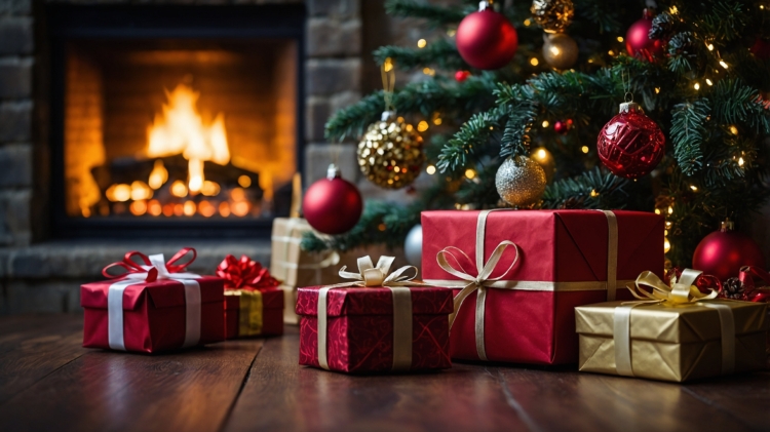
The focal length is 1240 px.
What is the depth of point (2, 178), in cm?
203.2
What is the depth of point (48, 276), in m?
2.012
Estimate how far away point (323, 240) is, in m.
1.708
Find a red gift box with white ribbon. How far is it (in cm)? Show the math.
Pixel: (153, 306)
Edges: (84, 310), (223, 301)
Apparent span = √((223 − 84)² + (310 − 301)²) = 139 px
Physical span ≈ 15.9 cm
Distance from the camera = focal length × physical span / apparent span = 1240 × 15.9 / 139 = 141.8 cm
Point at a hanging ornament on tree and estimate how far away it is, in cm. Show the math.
Pixel: (390, 145)
Edges: (387, 59), (392, 188)
Apparent span = √((392 − 387)² + (188 − 59)²) = 129 px
Physical span ≈ 17.4 cm
Distance from the camera = focal length × physical span / apparent span = 1240 × 17.4 / 129 = 167.3 cm
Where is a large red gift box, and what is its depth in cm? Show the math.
Pixel: (535, 274)
Edges: (426, 282), (662, 245)
Apparent span = √((662 − 426)² + (282 − 245)²) = 239 px
Physical span ≈ 25.6 cm
Distance from the camera = focal length × physical span / apparent span = 1240 × 25.6 / 239 = 132.8 cm
